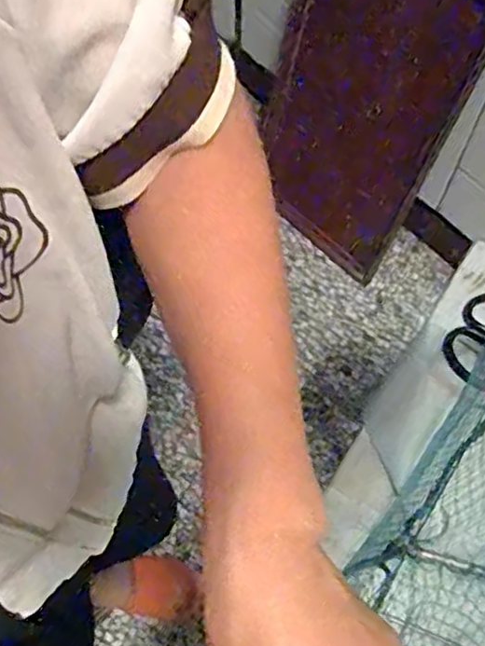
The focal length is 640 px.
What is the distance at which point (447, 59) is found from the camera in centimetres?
118.9

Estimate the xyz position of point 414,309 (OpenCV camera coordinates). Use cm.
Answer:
(38.0, -1.1, 145.3)

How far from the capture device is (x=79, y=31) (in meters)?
0.235

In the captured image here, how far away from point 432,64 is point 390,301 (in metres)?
0.456

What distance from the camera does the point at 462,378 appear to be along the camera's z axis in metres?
0.606

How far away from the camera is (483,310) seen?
639 millimetres

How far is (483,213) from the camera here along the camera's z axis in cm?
132.3

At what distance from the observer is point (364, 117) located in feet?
4.424

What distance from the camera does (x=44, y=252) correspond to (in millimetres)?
259

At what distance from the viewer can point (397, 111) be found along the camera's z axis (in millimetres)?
1309

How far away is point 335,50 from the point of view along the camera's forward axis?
130.8 cm

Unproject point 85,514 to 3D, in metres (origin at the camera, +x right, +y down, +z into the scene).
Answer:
(-0.099, 0.122, 0.385)

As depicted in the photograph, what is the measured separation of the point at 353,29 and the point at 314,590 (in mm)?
1208

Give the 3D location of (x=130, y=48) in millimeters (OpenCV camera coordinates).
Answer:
(-40, -93, 252)
